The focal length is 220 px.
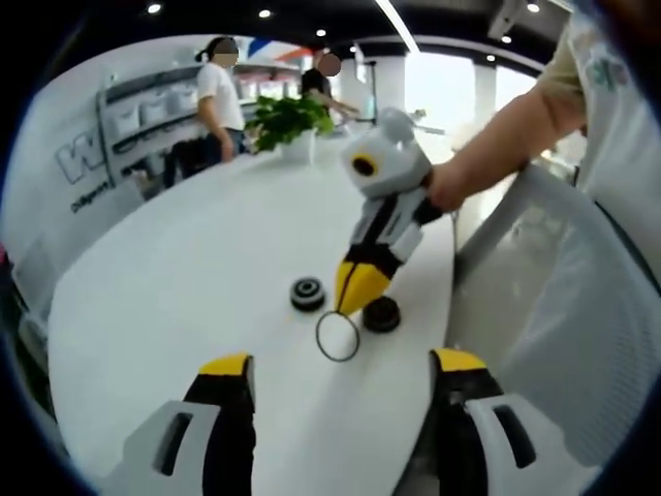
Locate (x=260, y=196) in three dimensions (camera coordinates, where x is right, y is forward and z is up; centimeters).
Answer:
(-20.7, 55.8, 15.5)

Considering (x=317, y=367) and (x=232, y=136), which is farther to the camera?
(x=232, y=136)

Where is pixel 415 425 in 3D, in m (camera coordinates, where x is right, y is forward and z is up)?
(0.069, 0.139, -0.149)

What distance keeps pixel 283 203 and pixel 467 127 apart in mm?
4497

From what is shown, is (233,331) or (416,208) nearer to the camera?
(416,208)

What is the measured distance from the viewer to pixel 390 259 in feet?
0.590

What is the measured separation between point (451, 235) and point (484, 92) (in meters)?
4.793

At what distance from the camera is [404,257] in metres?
0.180

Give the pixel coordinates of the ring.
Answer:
[339, 335]

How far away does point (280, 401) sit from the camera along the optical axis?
0.546 feet

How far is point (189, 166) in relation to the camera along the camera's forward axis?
138.4 centimetres

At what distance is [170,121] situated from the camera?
135.8 cm

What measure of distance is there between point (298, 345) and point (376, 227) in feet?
0.486

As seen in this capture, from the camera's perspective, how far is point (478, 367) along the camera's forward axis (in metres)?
0.075

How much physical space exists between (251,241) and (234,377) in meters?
0.336

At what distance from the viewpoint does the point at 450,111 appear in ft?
10.541

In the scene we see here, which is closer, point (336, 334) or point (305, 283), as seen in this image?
point (336, 334)

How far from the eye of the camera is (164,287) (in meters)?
0.294
